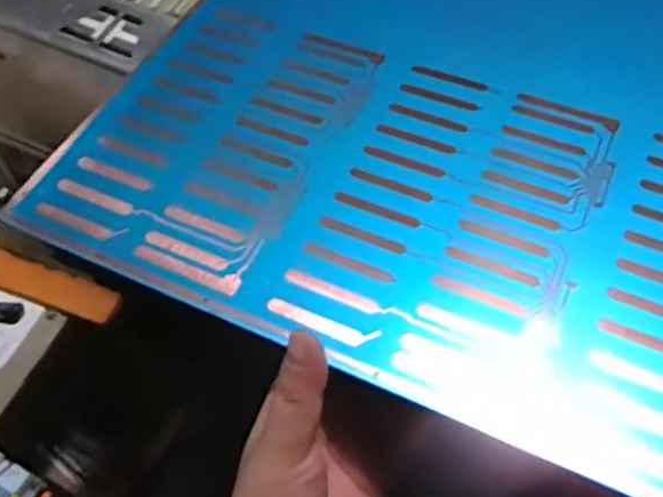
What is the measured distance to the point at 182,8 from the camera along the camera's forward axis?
19.84 inches

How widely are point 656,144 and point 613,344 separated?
133 millimetres

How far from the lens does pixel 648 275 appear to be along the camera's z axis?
1.167 ft

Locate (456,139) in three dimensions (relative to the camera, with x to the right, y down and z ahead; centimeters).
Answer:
(7.6, -6.6, 41.3)

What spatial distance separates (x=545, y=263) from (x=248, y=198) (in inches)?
6.69

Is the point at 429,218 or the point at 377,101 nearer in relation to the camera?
the point at 429,218

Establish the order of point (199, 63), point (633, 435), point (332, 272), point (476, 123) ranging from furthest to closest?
point (199, 63), point (476, 123), point (332, 272), point (633, 435)

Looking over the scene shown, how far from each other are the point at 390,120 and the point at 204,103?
0.397 feet

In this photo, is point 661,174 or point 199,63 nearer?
point 661,174

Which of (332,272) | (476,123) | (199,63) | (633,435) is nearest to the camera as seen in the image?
(633,435)

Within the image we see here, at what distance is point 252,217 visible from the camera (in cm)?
40.0

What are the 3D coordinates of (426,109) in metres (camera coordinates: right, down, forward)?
(0.060, -0.088, 0.428)

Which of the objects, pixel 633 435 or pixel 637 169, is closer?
pixel 633 435

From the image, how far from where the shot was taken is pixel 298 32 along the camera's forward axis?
0.474m

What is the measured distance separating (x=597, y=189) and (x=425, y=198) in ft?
0.317

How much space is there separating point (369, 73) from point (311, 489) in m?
0.255

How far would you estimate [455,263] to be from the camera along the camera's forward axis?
368 mm

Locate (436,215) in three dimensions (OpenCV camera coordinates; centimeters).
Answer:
(5.8, -1.9, 38.6)

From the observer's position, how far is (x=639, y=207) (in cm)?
37.5

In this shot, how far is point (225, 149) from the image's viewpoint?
0.426m

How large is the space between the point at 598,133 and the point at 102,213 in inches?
11.48

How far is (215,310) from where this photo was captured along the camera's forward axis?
369mm

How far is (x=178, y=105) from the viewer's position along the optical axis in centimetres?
44.9
